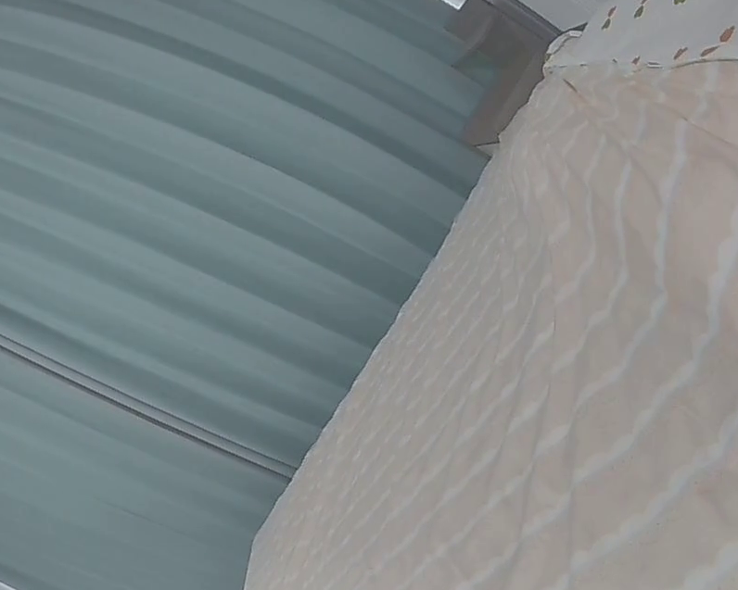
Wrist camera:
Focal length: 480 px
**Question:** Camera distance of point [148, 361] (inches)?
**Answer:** 66.5

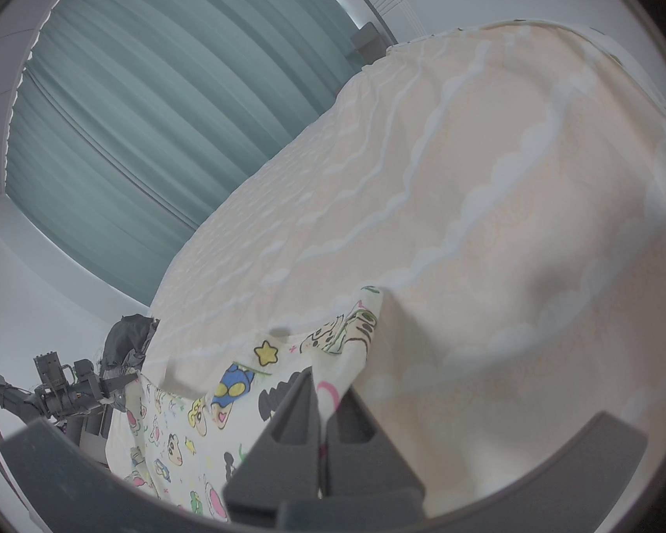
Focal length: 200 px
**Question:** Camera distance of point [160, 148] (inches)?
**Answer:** 36.7

